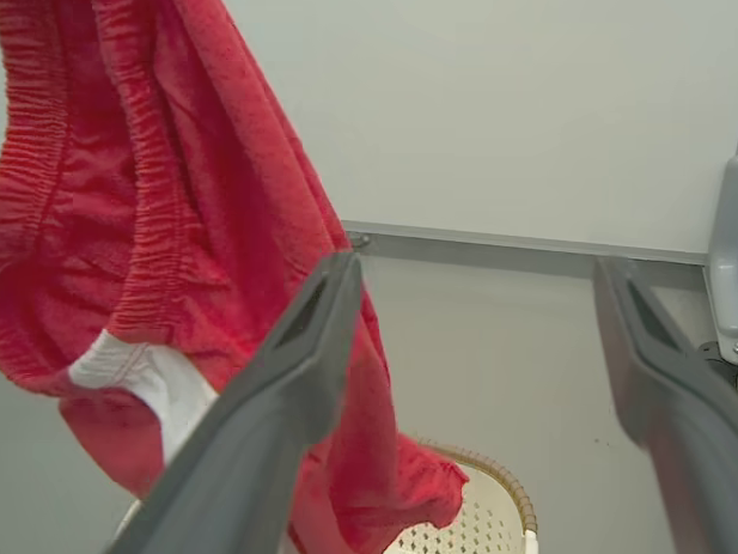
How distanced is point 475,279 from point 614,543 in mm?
452

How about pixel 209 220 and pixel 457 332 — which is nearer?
pixel 209 220

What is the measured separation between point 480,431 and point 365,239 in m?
0.411

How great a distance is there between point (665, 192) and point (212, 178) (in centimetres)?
73.2

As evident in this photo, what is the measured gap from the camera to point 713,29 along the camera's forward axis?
611 millimetres

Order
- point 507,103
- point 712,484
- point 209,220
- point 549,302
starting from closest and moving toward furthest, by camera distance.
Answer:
point 712,484 → point 209,220 → point 507,103 → point 549,302

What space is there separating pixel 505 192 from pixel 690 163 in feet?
0.838

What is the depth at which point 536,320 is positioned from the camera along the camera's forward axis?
32.47 inches

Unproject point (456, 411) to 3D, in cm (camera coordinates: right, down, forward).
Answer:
(10.7, 16.2, 72.0)

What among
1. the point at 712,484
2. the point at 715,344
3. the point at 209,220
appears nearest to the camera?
the point at 712,484

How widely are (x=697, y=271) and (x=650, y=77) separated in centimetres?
33.2

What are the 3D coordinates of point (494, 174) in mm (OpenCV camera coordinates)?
(181, -147, 823)

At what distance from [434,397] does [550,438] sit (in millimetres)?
150

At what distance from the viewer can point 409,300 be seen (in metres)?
0.905

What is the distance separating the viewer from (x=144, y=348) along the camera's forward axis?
17.5cm

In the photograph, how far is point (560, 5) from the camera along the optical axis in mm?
662

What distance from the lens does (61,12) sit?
0.163 m

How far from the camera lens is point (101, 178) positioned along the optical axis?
17.6cm

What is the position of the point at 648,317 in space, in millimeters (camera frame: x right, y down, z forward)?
(44, 7, 89)

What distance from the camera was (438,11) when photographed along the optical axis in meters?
0.720

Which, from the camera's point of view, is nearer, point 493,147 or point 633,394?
point 633,394

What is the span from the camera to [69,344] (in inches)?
7.28

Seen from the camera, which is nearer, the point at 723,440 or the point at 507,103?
the point at 723,440
